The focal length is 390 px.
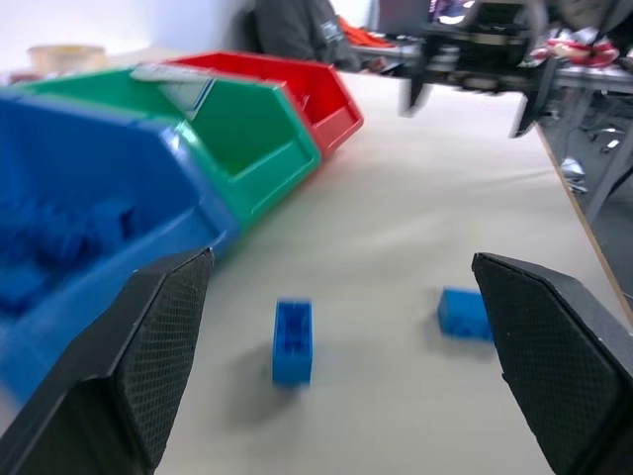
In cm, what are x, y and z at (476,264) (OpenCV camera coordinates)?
(4.2, 0.7, 10.3)

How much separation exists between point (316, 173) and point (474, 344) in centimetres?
21.0

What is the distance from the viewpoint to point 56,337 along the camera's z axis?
12.6 centimetres

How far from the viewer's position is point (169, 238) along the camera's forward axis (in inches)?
6.88

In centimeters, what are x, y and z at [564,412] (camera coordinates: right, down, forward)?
(4.3, 3.0, 6.6)

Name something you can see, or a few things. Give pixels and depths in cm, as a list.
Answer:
- nearer-bin block (293,339): 16.5 cm

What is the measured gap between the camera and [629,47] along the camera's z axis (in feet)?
0.939

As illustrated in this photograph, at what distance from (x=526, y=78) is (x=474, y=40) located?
0.165 feet

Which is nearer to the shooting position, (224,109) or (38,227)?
(38,227)

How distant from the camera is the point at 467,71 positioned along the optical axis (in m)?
0.309

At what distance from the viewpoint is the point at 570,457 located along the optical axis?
6.5 cm

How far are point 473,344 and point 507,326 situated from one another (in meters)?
0.119

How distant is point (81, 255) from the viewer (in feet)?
0.734

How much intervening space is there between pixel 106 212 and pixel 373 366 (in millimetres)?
161

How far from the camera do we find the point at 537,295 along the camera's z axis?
2.93 inches

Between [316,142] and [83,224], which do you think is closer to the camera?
[83,224]

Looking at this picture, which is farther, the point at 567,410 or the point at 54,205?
the point at 54,205

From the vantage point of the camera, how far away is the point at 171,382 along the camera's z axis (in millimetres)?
74
